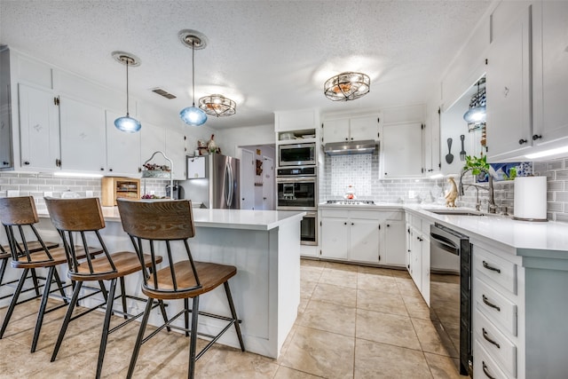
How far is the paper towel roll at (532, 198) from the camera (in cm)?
149.9
